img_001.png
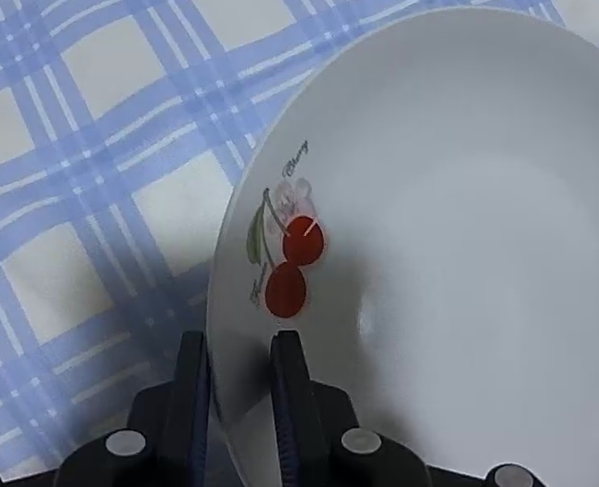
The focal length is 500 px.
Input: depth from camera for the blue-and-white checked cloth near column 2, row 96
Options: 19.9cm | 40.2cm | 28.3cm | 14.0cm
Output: 14.0cm
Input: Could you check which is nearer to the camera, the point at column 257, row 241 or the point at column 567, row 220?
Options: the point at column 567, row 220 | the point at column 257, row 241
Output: the point at column 257, row 241
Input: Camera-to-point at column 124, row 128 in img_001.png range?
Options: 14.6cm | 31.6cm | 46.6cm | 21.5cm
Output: 14.6cm
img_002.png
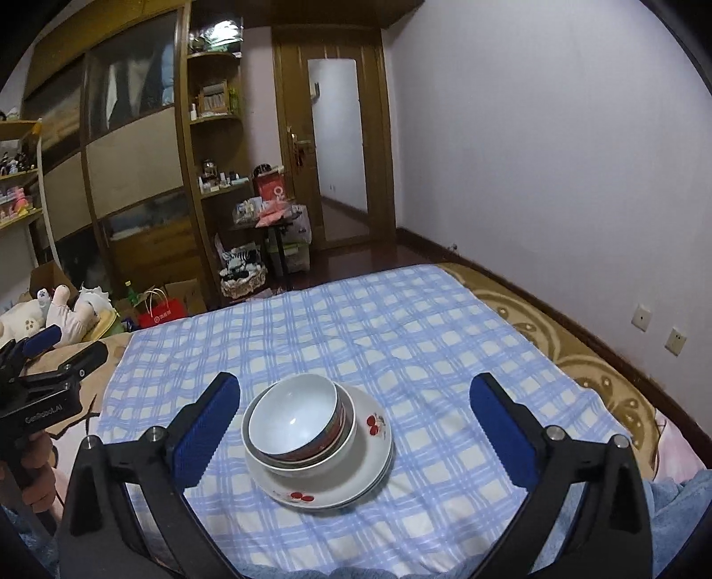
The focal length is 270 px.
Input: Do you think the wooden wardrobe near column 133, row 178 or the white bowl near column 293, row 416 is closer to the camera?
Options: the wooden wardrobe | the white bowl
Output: the white bowl
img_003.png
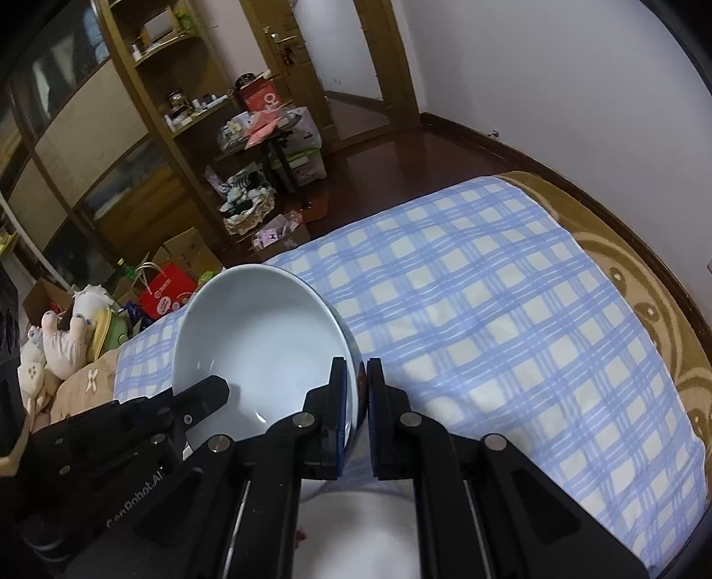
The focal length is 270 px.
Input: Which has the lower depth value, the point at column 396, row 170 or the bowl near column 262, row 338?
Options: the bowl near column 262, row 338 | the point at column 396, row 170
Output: the bowl near column 262, row 338
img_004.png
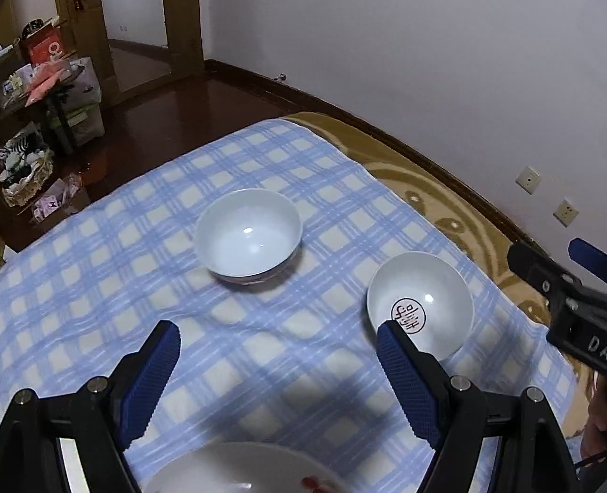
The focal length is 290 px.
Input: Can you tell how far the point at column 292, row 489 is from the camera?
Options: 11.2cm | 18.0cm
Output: 18.0cm
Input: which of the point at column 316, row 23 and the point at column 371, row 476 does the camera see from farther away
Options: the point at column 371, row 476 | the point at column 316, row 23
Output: the point at column 316, row 23
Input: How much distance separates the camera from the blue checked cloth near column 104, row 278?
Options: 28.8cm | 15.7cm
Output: 28.8cm
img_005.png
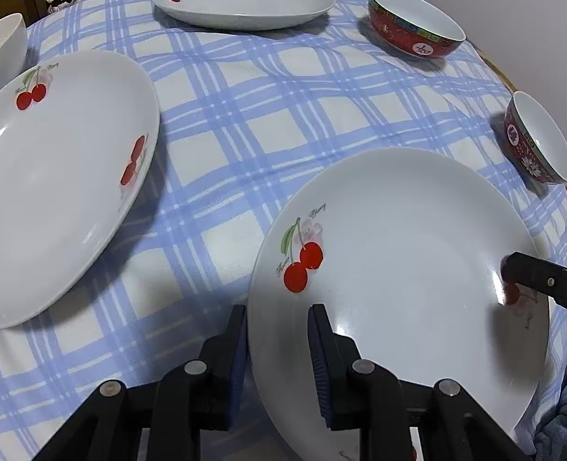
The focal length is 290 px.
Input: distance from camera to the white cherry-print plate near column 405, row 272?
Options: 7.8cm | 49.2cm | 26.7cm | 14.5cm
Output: 14.5cm
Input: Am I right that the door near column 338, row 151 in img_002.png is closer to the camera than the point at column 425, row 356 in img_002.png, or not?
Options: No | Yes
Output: No
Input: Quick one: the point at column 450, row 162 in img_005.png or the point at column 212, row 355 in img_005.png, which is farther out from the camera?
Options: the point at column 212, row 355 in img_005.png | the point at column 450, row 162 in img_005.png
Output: the point at column 450, row 162 in img_005.png
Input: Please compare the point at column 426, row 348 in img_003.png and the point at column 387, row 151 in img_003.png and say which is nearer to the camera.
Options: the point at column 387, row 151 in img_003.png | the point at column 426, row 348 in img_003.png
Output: the point at column 426, row 348 in img_003.png
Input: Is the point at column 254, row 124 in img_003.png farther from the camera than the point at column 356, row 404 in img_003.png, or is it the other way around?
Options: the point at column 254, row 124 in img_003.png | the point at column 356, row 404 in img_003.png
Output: the point at column 254, row 124 in img_003.png
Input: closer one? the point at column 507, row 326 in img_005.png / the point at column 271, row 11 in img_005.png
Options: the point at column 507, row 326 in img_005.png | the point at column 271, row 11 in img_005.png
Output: the point at column 507, row 326 in img_005.png
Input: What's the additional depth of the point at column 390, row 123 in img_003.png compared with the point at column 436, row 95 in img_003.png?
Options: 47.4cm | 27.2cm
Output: 27.2cm
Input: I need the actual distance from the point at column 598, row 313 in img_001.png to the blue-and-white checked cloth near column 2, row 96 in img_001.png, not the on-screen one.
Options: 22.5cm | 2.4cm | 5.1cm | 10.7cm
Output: 22.5cm
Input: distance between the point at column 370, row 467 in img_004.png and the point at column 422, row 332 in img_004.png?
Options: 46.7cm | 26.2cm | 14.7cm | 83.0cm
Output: 14.7cm
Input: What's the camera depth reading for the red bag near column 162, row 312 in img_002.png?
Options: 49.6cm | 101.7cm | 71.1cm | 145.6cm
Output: 101.7cm
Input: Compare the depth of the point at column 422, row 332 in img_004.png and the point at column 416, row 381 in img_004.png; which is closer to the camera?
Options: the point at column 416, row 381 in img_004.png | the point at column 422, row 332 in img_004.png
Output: the point at column 416, row 381 in img_004.png
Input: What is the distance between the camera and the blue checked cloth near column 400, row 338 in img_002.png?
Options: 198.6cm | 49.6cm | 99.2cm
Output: 49.6cm
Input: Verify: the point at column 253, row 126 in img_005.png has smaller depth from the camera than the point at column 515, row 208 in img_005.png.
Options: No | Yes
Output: Yes
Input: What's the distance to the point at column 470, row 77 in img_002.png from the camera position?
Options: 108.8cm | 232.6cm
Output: 108.8cm
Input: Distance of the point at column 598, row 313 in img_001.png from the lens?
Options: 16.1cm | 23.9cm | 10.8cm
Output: 16.1cm
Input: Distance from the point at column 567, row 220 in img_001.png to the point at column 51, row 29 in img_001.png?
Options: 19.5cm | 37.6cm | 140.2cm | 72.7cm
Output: 19.5cm
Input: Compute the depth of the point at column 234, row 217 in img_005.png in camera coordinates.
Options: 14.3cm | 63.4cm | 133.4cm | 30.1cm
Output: 14.3cm
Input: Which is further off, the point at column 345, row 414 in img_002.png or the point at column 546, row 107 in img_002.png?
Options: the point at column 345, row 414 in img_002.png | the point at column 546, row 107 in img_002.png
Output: the point at column 546, row 107 in img_002.png
